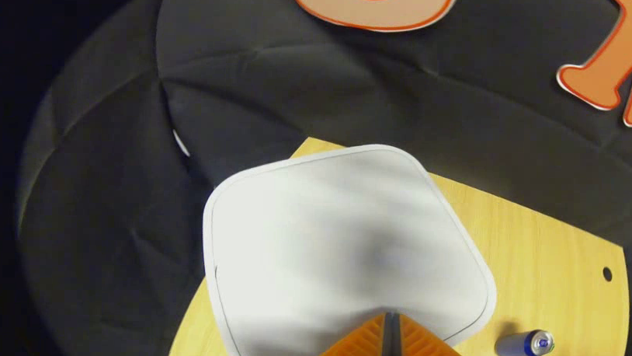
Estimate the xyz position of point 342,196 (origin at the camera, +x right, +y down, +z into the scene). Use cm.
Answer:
(2.4, 1.9, 22.3)

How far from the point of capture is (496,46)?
0.824 feet

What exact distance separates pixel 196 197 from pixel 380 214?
73.8 centimetres

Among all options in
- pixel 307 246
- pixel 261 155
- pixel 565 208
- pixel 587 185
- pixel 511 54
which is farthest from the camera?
pixel 261 155

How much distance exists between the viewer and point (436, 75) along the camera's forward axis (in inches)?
14.16

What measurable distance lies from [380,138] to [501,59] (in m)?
0.361

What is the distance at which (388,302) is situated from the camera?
15.1 cm

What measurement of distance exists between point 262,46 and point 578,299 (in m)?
1.047

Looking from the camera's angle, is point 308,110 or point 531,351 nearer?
point 531,351

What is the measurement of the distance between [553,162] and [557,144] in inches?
2.42

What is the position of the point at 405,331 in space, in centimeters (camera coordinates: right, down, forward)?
(4.3, 9.4, 10.4)

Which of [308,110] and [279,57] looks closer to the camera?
[279,57]

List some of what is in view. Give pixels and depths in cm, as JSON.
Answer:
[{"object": "can", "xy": [526, 344], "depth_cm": 21.6}, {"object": "pale grey lid", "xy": [345, 248], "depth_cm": 18.7}]

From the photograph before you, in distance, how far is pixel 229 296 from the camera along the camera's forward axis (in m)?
0.159

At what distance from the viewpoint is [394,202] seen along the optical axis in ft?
0.709

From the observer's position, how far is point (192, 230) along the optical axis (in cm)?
75.8

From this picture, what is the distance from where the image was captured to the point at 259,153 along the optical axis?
0.788 meters

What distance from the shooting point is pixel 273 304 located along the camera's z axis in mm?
155
